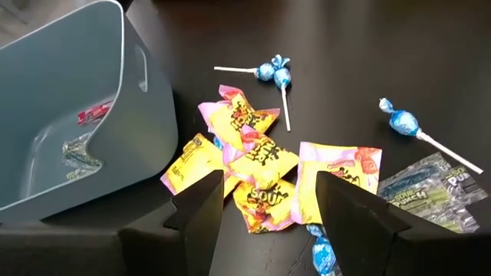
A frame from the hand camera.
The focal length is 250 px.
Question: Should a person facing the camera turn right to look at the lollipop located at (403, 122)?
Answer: No.

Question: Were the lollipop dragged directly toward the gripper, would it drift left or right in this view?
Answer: Left.

